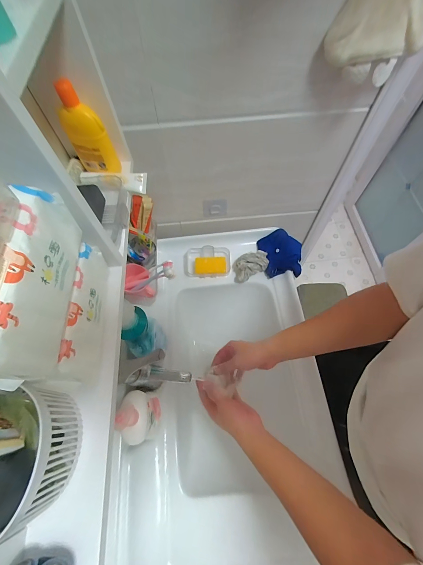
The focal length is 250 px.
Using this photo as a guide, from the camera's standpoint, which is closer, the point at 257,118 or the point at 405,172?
the point at 257,118

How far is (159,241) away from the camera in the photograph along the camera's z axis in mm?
762

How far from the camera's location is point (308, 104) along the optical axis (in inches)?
18.49

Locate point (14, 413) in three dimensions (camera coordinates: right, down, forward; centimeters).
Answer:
(-17.1, 11.4, 21.8)

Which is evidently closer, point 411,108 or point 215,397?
point 215,397

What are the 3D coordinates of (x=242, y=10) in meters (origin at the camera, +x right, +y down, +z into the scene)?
(0.042, -0.363, 0.335)

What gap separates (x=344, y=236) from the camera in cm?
164.6

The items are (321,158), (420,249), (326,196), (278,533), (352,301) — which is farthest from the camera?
(326,196)

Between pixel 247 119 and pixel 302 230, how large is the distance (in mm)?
423

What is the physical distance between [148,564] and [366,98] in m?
0.96

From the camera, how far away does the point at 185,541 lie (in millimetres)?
489

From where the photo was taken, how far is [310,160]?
595 millimetres

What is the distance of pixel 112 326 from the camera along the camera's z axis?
33.3 centimetres

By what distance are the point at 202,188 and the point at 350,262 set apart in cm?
130.5

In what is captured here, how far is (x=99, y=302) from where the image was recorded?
31.3 cm

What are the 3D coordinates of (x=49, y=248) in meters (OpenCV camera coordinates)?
(-0.138, -0.029, 0.214)

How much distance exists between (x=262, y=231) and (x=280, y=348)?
1.329ft

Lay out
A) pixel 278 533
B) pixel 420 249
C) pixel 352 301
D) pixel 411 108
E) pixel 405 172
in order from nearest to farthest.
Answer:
pixel 420 249 < pixel 352 301 < pixel 278 533 < pixel 411 108 < pixel 405 172

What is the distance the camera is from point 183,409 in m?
0.71

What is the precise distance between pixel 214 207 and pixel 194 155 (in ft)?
0.58

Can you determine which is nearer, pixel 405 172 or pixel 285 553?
pixel 285 553

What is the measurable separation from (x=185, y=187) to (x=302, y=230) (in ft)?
1.37

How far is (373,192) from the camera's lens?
1560mm
